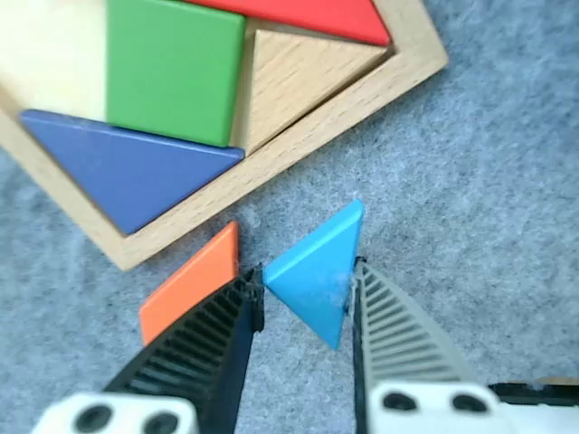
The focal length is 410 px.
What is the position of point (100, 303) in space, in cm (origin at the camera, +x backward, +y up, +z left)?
(-15.5, -3.2, 7.1)

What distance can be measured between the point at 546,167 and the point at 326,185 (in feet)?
0.225

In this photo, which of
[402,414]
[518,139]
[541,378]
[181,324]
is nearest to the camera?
[402,414]

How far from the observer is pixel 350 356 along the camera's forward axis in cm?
15.8

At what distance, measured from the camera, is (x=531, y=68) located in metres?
0.116

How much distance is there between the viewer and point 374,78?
111 mm

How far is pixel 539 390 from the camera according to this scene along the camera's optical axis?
163mm

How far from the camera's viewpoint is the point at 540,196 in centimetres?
13.2

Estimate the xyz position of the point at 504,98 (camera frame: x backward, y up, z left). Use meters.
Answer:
(-0.120, 0.035, -0.063)

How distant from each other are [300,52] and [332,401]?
133 mm

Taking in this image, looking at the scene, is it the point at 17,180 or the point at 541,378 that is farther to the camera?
the point at 541,378

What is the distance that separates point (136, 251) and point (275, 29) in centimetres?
8.2

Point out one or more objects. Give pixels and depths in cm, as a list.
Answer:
- blue triangle (312, 276): 12.0 cm

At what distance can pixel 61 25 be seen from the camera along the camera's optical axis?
0.378 ft

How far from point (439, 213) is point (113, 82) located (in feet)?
0.350

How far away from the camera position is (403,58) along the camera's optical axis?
0.109m

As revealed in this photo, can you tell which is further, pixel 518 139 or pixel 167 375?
pixel 518 139

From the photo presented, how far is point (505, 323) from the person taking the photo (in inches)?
5.92
